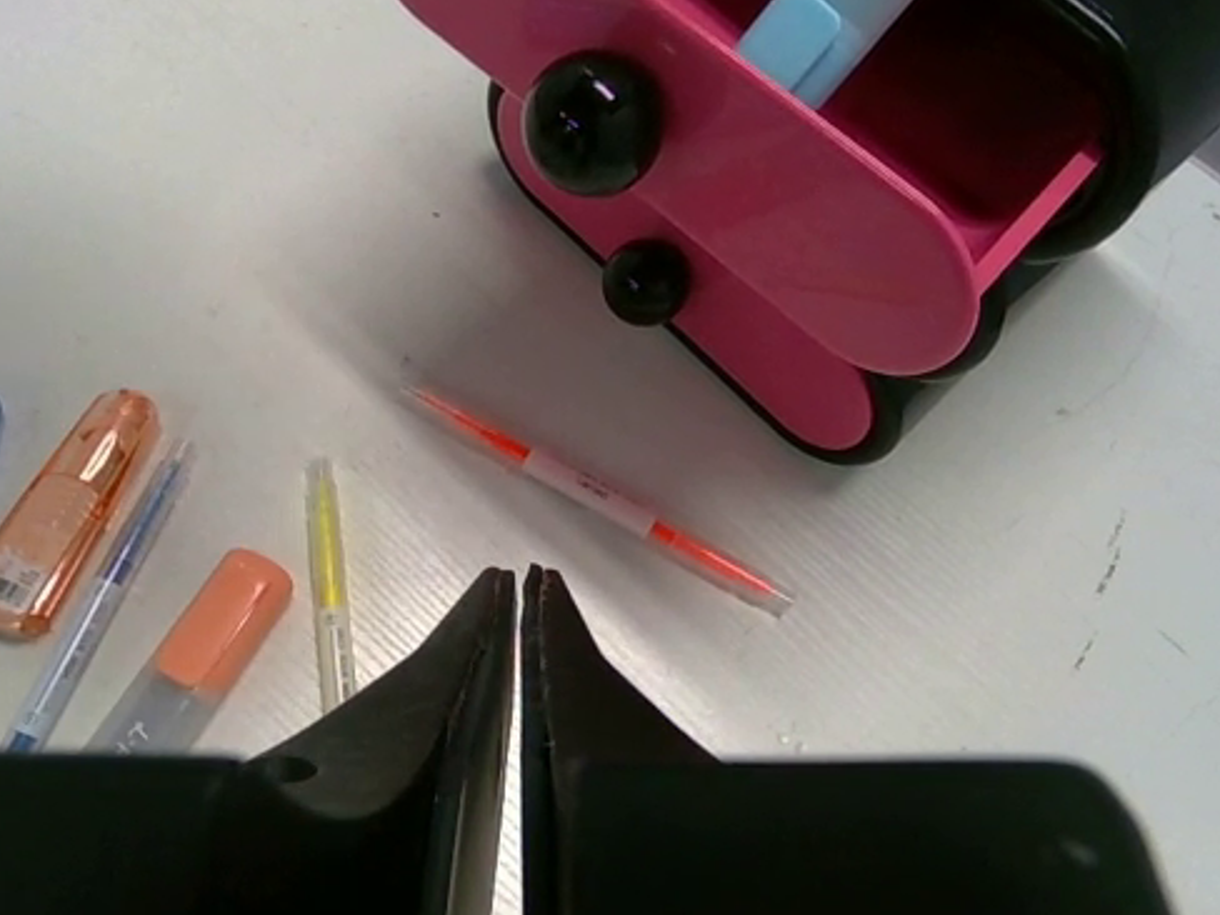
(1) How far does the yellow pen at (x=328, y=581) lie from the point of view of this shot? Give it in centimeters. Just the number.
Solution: 30.6
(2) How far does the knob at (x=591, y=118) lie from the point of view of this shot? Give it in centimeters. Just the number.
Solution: 20.2
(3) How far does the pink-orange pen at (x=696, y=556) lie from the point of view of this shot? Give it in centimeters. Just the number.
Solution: 33.3
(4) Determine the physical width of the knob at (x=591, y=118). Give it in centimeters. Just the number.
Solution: 2.9
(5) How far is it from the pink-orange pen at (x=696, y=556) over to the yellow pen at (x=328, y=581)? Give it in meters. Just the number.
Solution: 0.122
